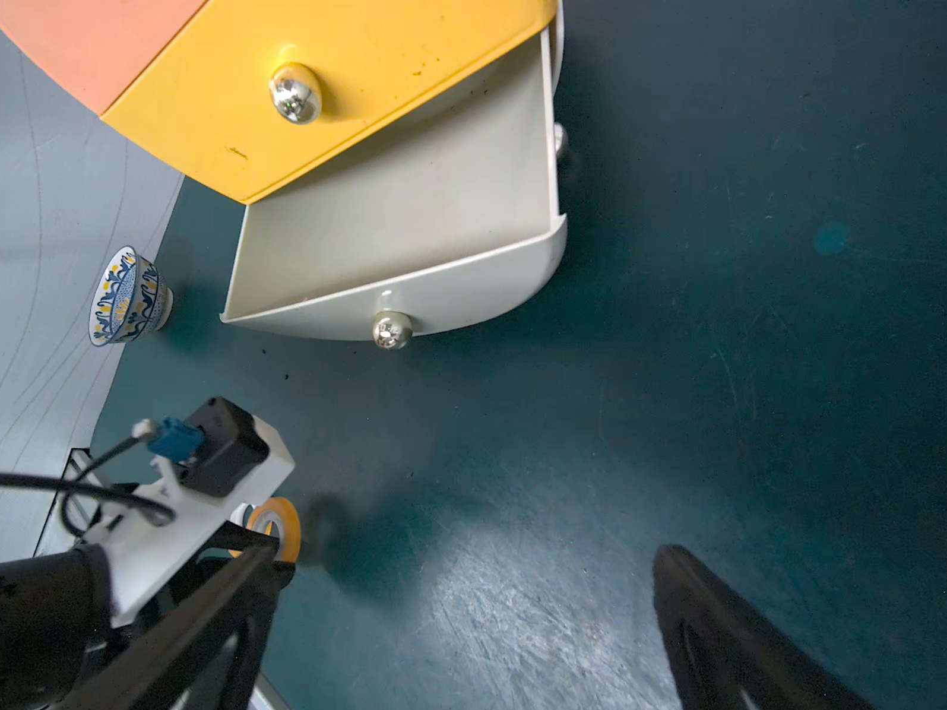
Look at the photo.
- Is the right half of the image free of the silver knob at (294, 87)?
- Yes
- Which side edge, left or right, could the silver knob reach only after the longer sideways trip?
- Right
